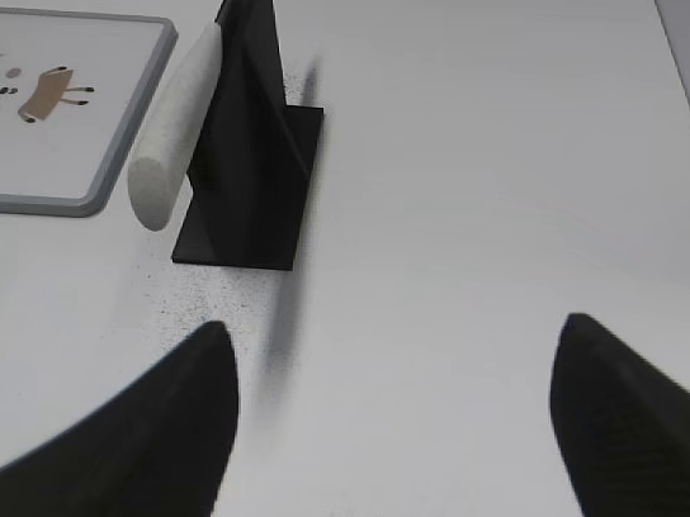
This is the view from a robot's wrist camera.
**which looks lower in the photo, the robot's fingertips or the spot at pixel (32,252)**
The robot's fingertips.

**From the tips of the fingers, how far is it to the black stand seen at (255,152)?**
~306 millimeters.

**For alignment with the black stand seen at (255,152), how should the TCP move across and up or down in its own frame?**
87 millimeters left / 43 millimeters down.

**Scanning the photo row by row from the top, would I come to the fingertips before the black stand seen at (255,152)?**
No.

